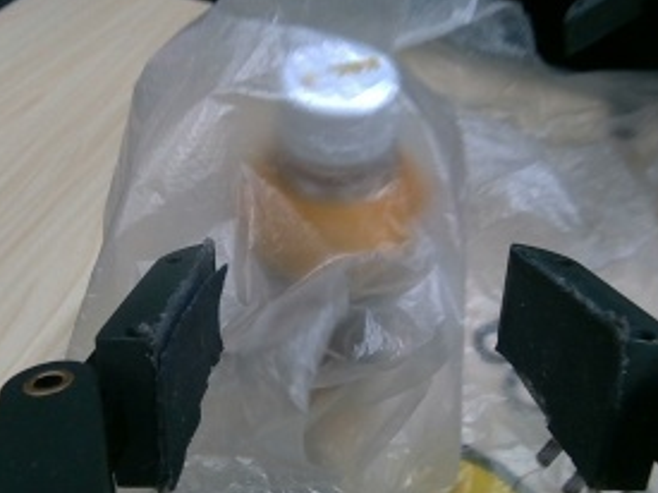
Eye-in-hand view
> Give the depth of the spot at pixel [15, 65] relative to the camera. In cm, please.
Maybe 40.1 cm.
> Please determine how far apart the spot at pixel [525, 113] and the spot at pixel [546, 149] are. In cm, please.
The distance is about 3.8 cm.
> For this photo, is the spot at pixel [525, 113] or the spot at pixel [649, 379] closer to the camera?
That would be the spot at pixel [649, 379].
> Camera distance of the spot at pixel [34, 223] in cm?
The camera is 30.6 cm from the spot at pixel [34, 223].
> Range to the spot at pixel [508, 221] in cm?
Approximately 30.1 cm.
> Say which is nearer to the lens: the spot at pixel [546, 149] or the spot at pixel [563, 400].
The spot at pixel [563, 400] is closer.
